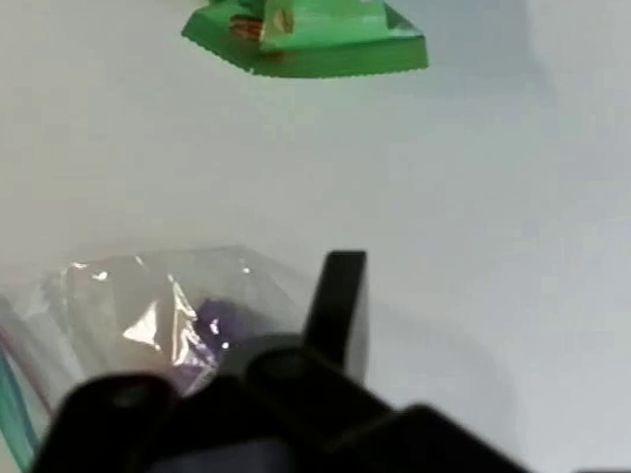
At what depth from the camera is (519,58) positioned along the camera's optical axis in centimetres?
34.0

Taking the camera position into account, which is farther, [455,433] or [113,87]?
[113,87]

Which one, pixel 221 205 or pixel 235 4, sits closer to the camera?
pixel 235 4

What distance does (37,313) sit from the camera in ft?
1.245

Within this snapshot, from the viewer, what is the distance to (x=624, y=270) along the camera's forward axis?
0.379 m

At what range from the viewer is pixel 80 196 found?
1.183ft

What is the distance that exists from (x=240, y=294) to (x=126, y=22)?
0.121 m

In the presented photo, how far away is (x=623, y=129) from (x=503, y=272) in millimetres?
82

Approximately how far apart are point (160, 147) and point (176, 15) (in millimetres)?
53

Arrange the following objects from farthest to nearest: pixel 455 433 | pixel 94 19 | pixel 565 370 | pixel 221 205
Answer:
pixel 565 370 > pixel 221 205 > pixel 94 19 > pixel 455 433

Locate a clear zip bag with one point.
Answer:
(133, 309)

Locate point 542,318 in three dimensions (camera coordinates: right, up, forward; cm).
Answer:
(10.4, -3.8, 38.8)

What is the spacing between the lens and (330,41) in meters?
0.311

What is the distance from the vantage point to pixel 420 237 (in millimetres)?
371

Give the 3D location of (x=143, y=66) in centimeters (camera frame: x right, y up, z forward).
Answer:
(-6.5, 6.6, 34.0)

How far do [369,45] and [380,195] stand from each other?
7.4 centimetres

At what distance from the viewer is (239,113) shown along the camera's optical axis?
348 millimetres

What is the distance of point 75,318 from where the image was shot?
0.381 meters
